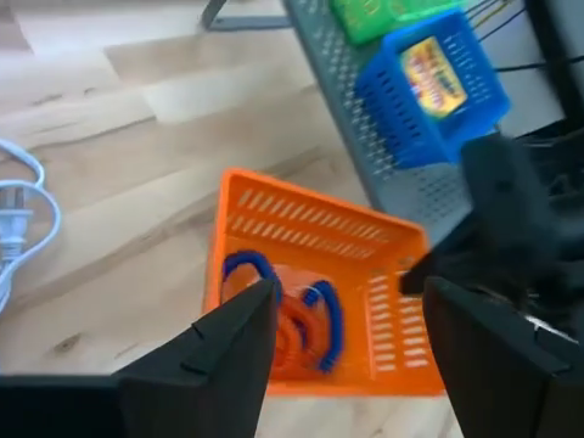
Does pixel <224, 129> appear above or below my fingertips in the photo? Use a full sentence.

In the photo, pixel <224, 129> is above the fingertips.

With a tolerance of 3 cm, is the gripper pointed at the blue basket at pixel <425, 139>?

No.

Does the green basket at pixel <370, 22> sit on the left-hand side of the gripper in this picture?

No.

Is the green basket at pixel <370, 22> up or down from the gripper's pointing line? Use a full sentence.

For pointing at the green basket at pixel <370, 22>, the required vertical shift in gripper coordinates is up.

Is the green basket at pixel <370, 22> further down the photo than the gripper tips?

No.

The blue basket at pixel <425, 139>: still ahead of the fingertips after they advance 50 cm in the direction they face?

No.

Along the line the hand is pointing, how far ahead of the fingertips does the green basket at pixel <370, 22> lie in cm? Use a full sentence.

Measured along the approach axis, the fingertips are short of the green basket at pixel <370, 22> by 28.9 cm.

